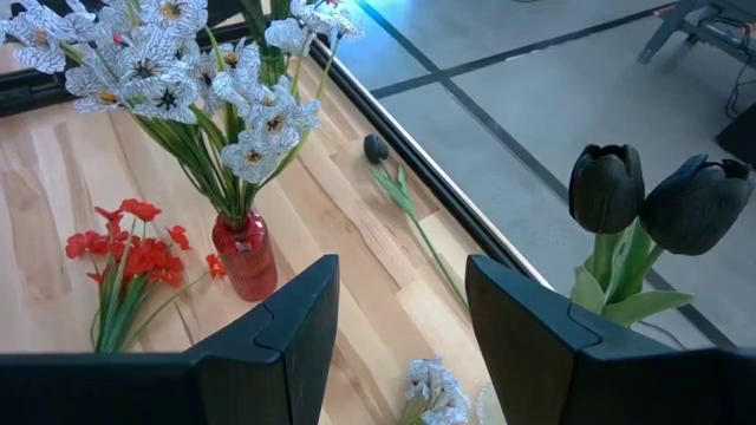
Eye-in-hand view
Along the approach axis only, how far from the fingertips to the dark bud @ (693, 206)? The dark bud @ (693, 206): 6.6cm.
What's the left-right separation from the fingertips to the stem @ (414, 217)? Estimate: 4.1cm to the right.
How much more forward travel do the fingers need to be level with the stem @ (414, 217)? Around 39.2cm forward.
side-to-side offset of the dark bud @ (693, 206) from fingertips Roughly 13.4cm to the right for the dark bud @ (693, 206).
